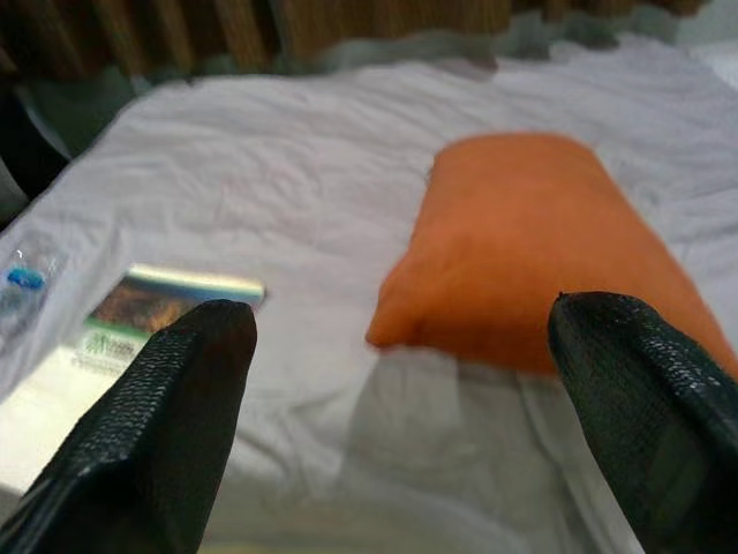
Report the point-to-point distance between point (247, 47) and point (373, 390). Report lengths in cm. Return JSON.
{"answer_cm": 91.6}

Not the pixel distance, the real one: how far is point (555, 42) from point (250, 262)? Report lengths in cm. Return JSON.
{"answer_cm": 94.6}

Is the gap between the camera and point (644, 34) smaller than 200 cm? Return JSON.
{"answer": true}

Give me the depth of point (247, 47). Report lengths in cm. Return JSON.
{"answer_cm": 105.8}

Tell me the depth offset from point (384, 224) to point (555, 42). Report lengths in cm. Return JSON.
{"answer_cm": 45.4}

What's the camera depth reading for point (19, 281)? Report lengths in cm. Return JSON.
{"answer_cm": 60.6}

